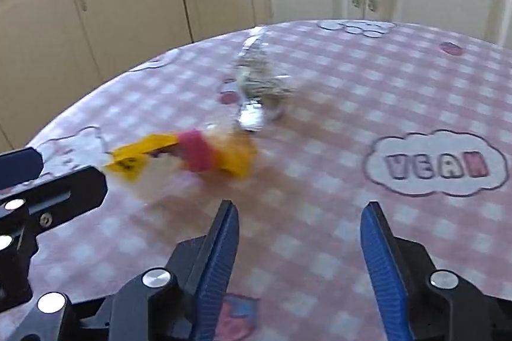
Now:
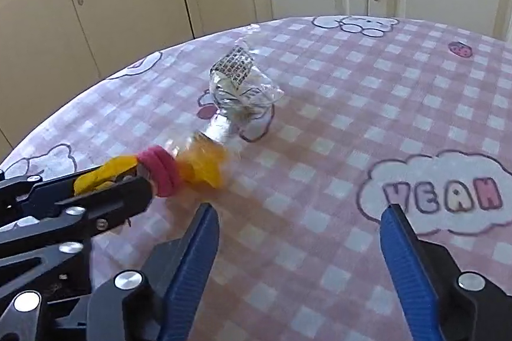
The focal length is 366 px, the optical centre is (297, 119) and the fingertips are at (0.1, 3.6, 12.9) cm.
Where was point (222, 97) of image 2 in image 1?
[251, 84]
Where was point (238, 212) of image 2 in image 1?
[261, 178]
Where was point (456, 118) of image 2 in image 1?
[448, 104]
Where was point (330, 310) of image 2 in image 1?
[344, 255]
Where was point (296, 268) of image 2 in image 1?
[313, 222]
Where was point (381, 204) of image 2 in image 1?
[384, 171]
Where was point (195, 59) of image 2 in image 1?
[213, 54]
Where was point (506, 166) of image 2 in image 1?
[492, 143]
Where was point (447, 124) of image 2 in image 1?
[439, 109]
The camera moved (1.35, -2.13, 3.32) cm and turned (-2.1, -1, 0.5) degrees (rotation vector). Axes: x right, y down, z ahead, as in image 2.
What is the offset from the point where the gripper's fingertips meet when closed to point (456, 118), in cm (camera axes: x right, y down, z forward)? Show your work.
Same point in image 1: (448, 104)
Lens distortion: large, but it has little effect on this depth
Corrected for the turn = (448, 104) rotated by (2.1, 1, -0.5) degrees = (456, 89)
Parallax in y = 89 − 118 = -29 px
Pixels from centre = 89 − 119 = -30 px
Depth = (focal length × move down − pixels from centre × move ahead) / parallax = (366 × (-2.13) − (-30) × 3.32) / (-29) = (-779.58 − (-99.6)) / (-29) = -679.98 / (-29) = 23.4 cm
Right of the camera ≈ 10.9 cm
Down from the camera ≈ -0.1 cm
Offset = (right, down, depth) − fingertips = (10.9, -0.1, 23.4) − (0.1, 3.6, 12.9) = (10.8, -3.7, 10.5) cm
Between the fingers? no
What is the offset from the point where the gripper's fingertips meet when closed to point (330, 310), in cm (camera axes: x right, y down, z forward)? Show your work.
Same point in image 1: (344, 255)
Lens distortion: too large to triangulate
Depth ≈ 14.5 cm
Right of the camera ≈ 1.4 cm
Down from the camera ≈ 8.4 cm
Offset = (right, down, depth) − fingertips = (1.4, 8.4, 14.5) − (0.1, 3.6, 12.9) = (1.3, 4.8, 1.6) cm
Between the fingers? no
